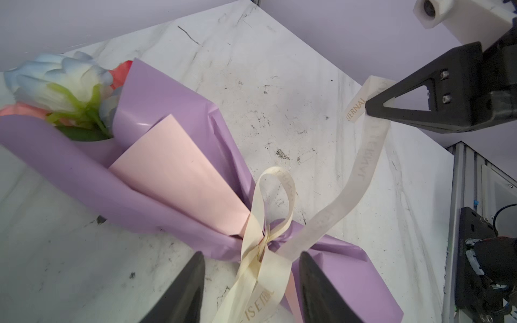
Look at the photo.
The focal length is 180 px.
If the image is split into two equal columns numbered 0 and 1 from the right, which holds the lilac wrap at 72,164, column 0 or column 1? column 1
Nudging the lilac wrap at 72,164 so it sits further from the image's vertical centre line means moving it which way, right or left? left
